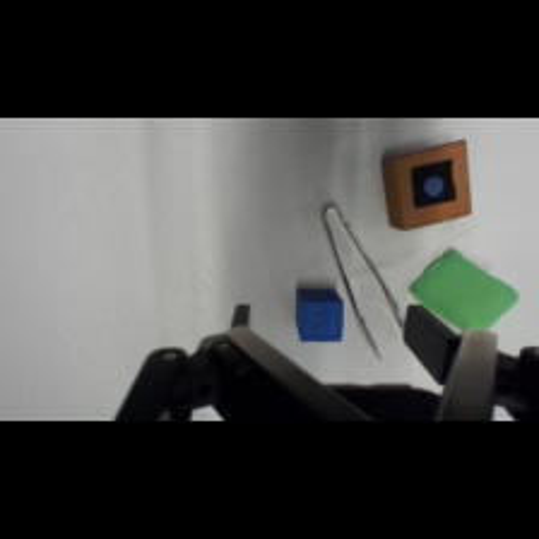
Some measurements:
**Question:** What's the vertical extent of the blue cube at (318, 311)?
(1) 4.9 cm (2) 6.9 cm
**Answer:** 1

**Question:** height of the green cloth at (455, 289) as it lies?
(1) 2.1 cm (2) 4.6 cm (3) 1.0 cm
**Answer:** 2

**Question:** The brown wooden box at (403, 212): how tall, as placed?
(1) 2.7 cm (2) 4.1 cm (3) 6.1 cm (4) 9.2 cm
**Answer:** 2

